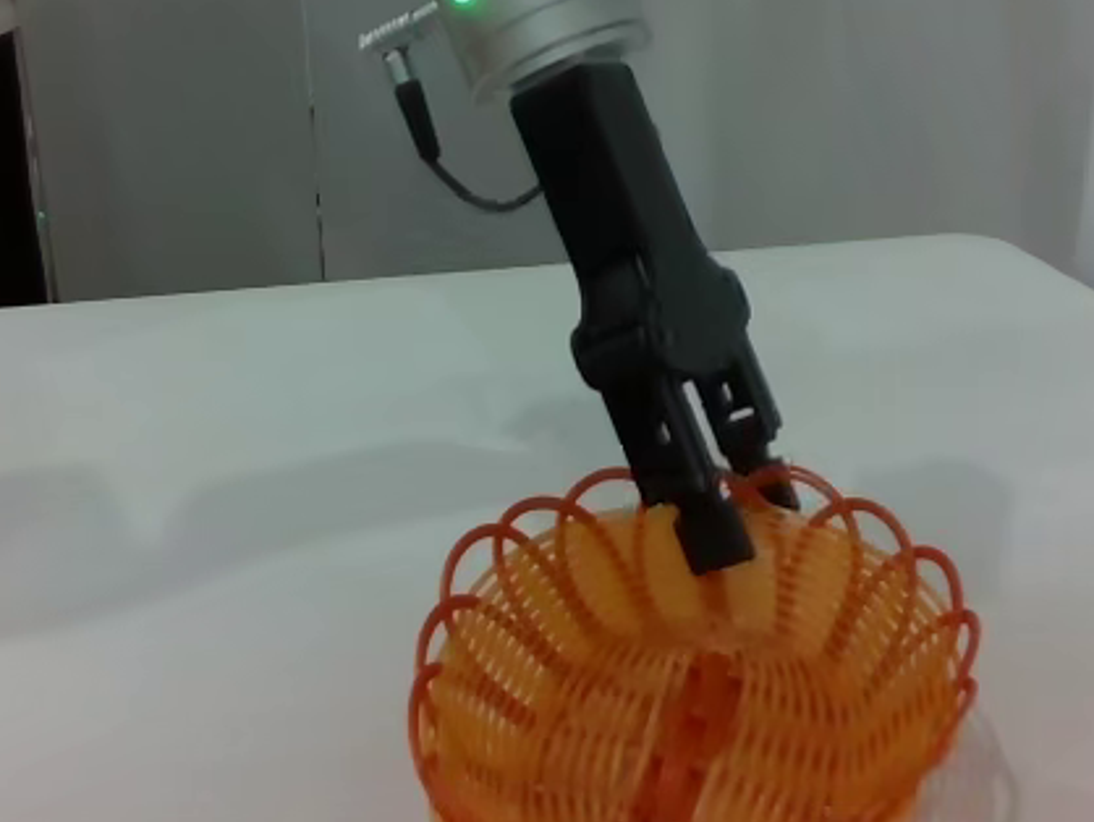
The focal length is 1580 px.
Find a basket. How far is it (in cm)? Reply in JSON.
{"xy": [658, 750], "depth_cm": 44.3}
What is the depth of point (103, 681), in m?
0.473
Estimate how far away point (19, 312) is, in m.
0.744
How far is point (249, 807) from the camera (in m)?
0.422
